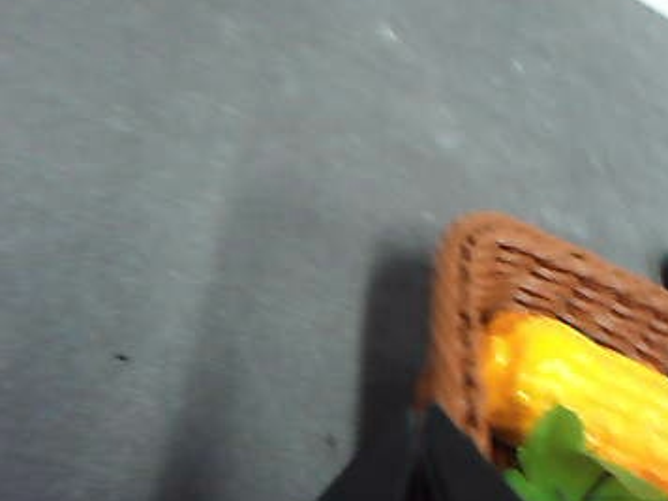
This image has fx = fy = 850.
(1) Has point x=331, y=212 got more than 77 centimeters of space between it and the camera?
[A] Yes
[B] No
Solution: B
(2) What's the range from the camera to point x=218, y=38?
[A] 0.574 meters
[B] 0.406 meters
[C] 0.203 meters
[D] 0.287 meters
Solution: B
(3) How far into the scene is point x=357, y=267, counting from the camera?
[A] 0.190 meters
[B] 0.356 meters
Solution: B
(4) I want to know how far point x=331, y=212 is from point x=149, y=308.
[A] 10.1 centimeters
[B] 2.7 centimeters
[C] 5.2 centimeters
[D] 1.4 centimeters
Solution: A
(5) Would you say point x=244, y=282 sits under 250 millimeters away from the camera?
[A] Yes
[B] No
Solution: B
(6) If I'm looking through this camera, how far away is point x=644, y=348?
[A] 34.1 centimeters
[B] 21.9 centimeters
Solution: A
